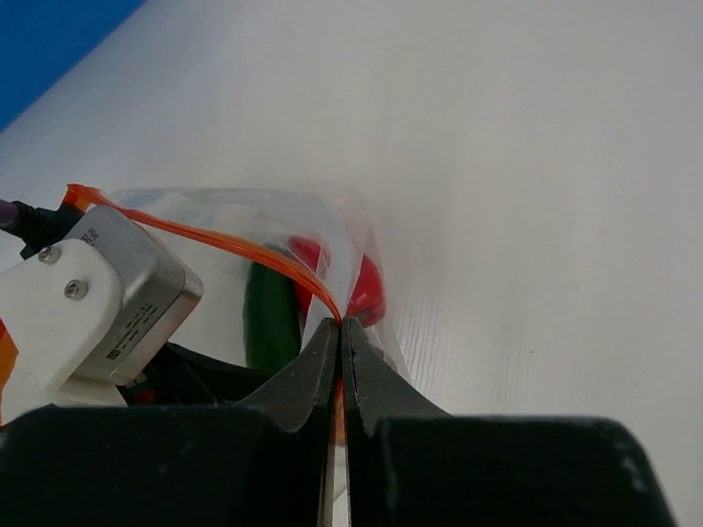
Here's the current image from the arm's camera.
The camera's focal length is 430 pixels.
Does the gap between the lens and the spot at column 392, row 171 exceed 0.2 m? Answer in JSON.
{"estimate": true}
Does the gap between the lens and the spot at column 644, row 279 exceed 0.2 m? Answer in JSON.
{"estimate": true}
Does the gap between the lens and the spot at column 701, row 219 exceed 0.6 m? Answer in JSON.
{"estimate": false}
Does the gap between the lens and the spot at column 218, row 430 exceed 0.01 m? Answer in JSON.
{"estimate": true}
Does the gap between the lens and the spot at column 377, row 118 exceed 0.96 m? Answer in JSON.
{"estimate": false}
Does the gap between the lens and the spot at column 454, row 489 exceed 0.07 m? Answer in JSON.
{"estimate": false}
